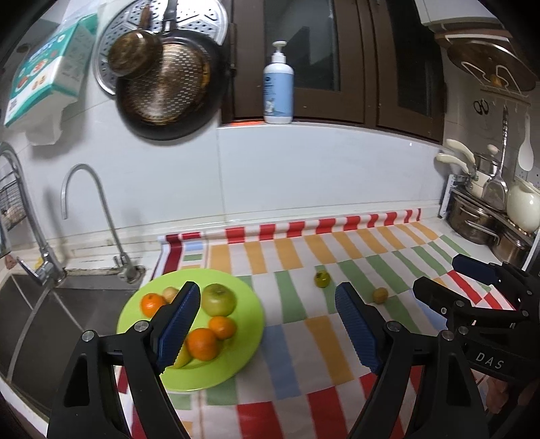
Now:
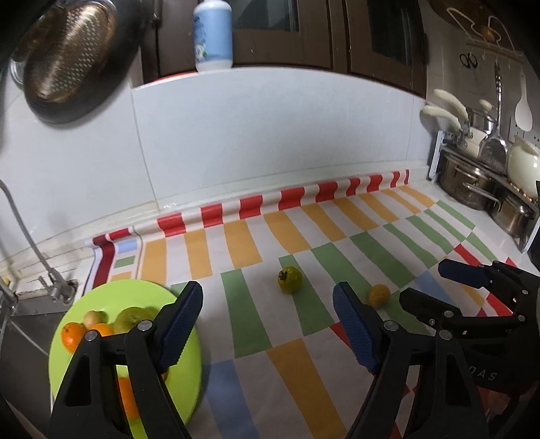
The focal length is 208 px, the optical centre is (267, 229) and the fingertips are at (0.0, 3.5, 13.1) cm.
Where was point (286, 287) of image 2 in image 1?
[318, 283]
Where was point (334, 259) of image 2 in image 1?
[352, 271]
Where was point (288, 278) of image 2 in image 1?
[320, 278]
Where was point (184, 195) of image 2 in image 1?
[247, 214]
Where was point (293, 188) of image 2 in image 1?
[328, 218]
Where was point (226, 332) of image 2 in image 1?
[278, 308]
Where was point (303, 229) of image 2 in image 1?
[332, 248]
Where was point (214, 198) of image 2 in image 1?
[270, 219]
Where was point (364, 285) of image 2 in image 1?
[371, 288]
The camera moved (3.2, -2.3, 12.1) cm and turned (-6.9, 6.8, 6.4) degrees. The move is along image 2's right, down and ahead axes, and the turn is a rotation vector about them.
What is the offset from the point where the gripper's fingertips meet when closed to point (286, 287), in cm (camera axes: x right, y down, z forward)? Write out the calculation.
Match in image 1: (318, 283)
Lens distortion: small
Corrected for the turn = (318, 283) rotated by (6.9, -6.8, -6.4) degrees = (296, 252)
Parallax in y = 252 - 287 = -35 px
Pixels from centre = 252 - 229 = 23 px
Depth = (focal length * move down - pixels from centre * move ahead) / parallax = (208 * (-2.3) - 23 * 12.1) / (-35) = (-478.4 - 278.3) / (-35) = -756.7 / (-35) = 21.6 cm
Right of the camera ~ 2.0 cm
Down from the camera ~ 6.2 cm
Offset = (right, down, depth) - fingertips = (2.0, 6.2, 21.6) - (0.0, 3.5, 13.1) = (2.0, 2.7, 8.5) cm
If I closed now, would that point be between the fingertips? no
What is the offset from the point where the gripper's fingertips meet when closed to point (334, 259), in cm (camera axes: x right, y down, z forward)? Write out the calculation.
Match in image 1: (352, 271)
Lens distortion: too large to triangulate
Depth ~ 26.8 cm
Right of the camera ~ 9.0 cm
Down from the camera ~ 4.1 cm
Offset = (right, down, depth) - fingertips = (9.0, 4.1, 26.8) - (0.0, 3.5, 13.1) = (9.0, 0.6, 13.7) cm
If I closed now, would that point be between the fingertips? no
